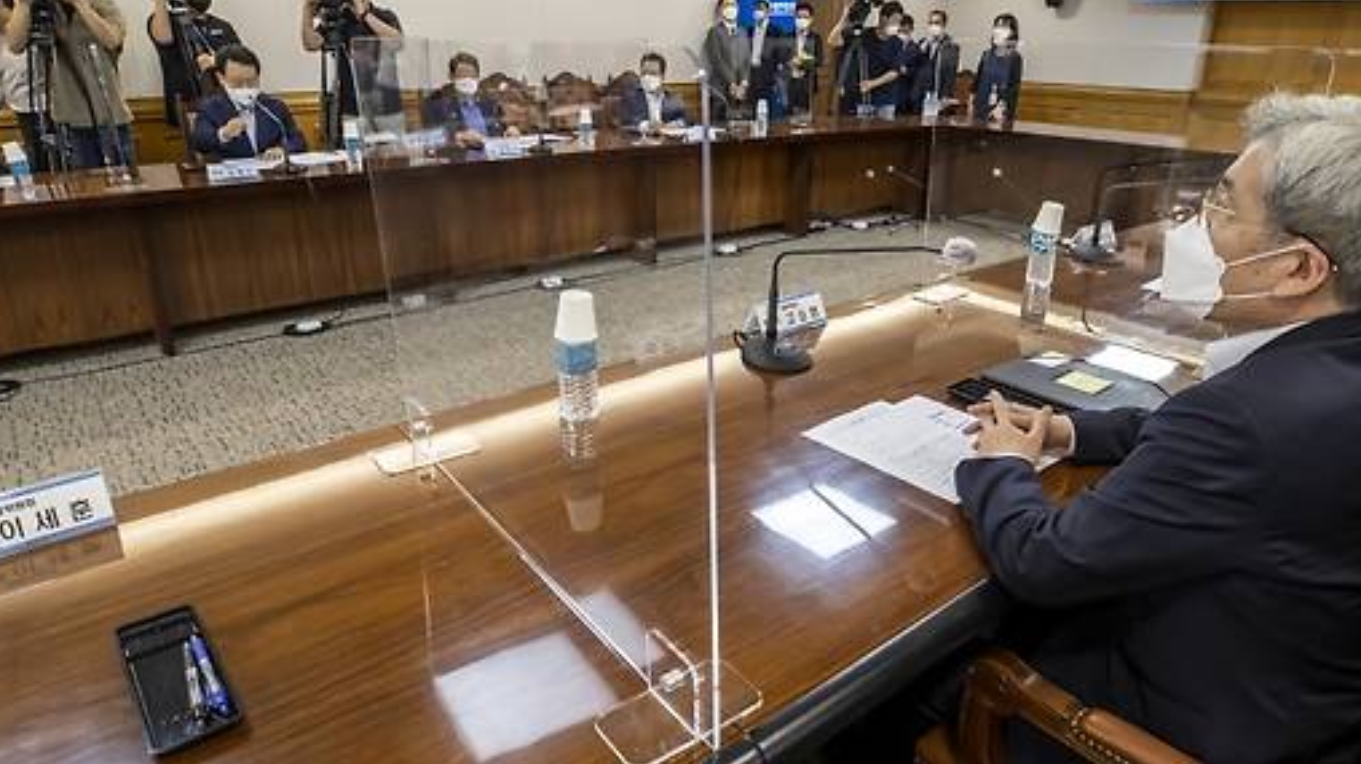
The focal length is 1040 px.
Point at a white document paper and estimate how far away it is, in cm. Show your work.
Pixel: (904, 440)
Opposite edges: (810, 430), (971, 454)
Apparent size = √((971 − 810)² + (454 − 430)²) = 163 px
True size ≈ 22.4 cm
Distance from the camera = focal length × true size ÷ apparent size = 1040 × 22.4 ÷ 163 = 142.9 cm
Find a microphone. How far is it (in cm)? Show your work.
Pixel: (770, 325)
Opposite edges: (743, 349), (973, 239)
Apparent size = √((973 − 743)² + (349 − 239)²) = 255 px
True size ≈ 41.2 cm
Distance from the camera = focal length × true size ÷ apparent size = 1040 × 41.2 ÷ 255 = 168.0 cm
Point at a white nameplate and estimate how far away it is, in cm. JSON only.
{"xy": [12, 521], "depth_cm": 114.7}
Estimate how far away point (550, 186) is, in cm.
130.3
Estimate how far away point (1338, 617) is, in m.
1.046
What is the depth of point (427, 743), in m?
0.931
